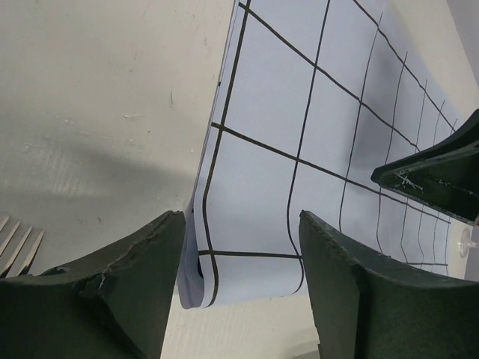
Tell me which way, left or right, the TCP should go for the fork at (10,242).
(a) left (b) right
(a) left
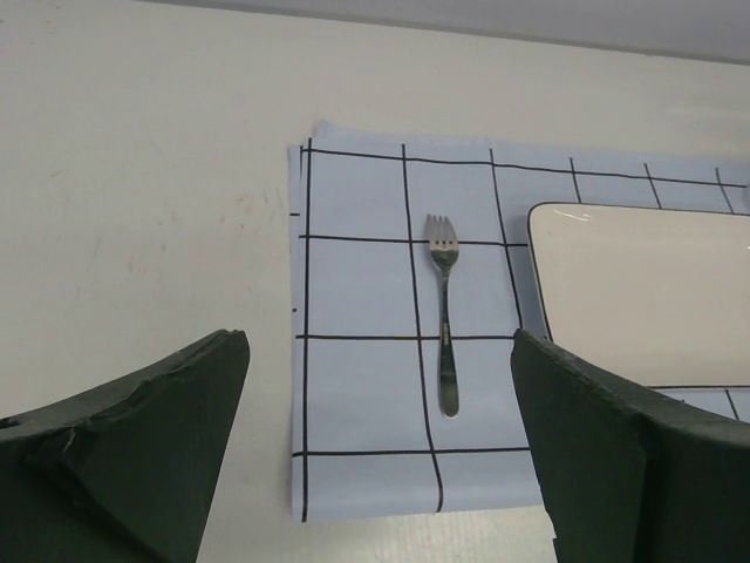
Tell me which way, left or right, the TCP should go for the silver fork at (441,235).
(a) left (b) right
(b) right
